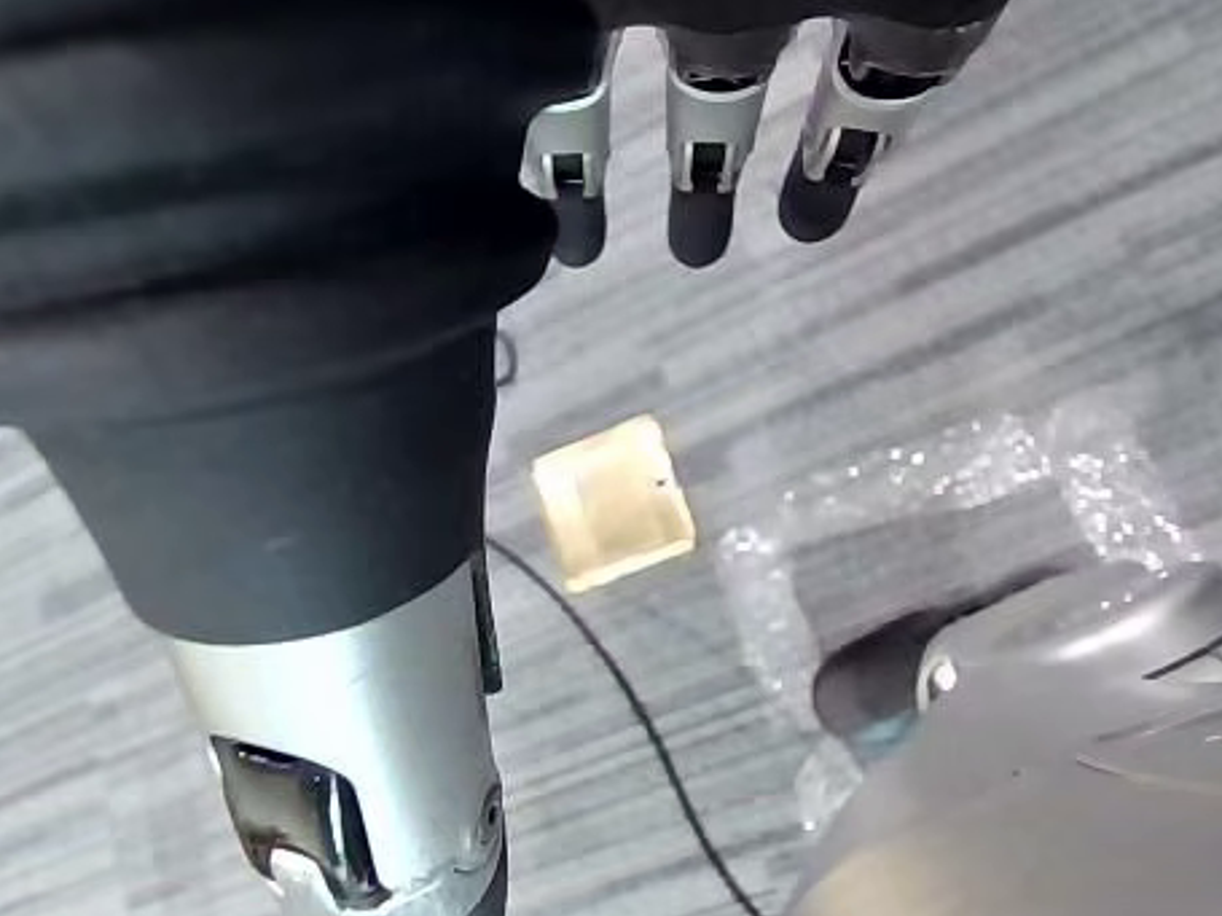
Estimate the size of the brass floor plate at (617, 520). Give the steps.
Physical size ≈ 11.4 cm
Endpoints: (589, 437), (635, 571)
Apparent size = √((635 - 589)² + (571 - 437)²) = 142 px
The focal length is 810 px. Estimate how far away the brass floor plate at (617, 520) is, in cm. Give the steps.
Depth = focal length · physical size / apparent size = 810 · 11.4 / 142 = 65.0 cm
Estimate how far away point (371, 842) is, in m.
0.076
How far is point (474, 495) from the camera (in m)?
0.073
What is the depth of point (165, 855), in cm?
73.5
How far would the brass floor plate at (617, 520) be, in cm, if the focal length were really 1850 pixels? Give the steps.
Depth = focal length · physical size / apparent size = 1850 · 11.4 / 142 = 148.5 cm
